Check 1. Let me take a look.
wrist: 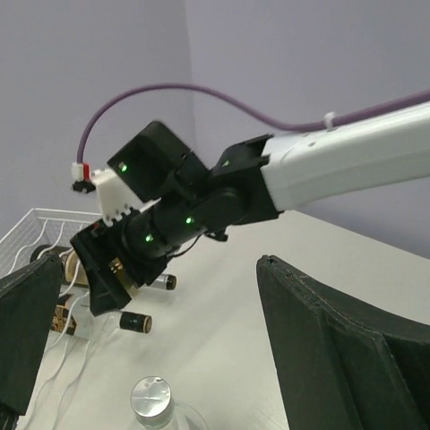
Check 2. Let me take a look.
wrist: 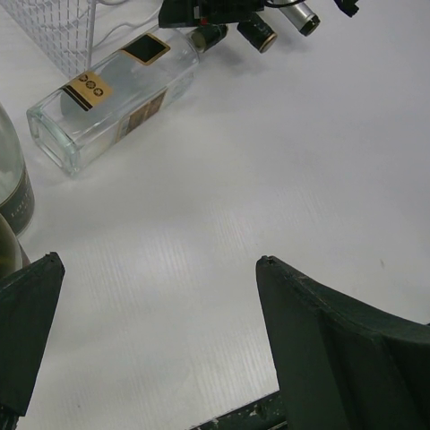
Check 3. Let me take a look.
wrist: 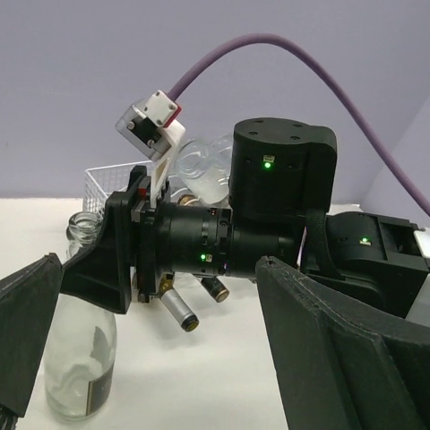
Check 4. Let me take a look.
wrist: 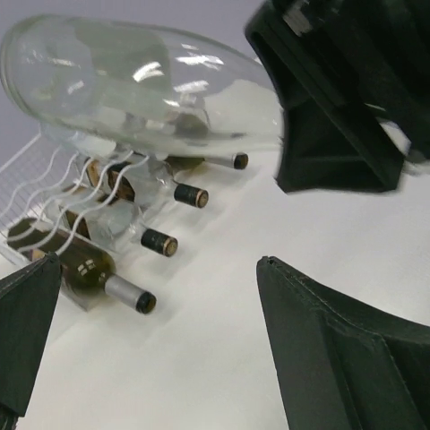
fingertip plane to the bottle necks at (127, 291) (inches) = 5.3
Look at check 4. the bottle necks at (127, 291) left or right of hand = left
